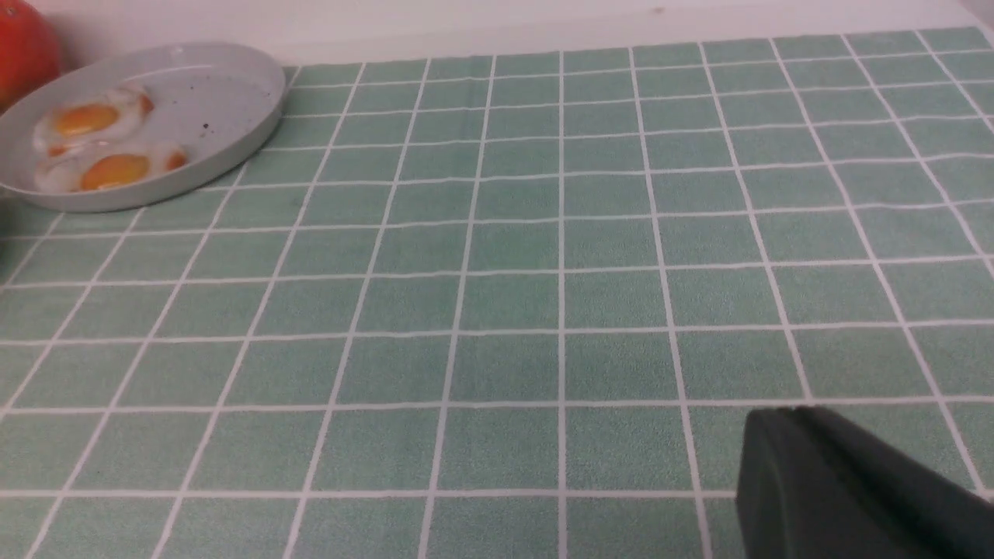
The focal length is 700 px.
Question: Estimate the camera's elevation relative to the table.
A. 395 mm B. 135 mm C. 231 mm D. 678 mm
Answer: C.

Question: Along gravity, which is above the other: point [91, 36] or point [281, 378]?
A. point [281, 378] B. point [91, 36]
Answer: B.

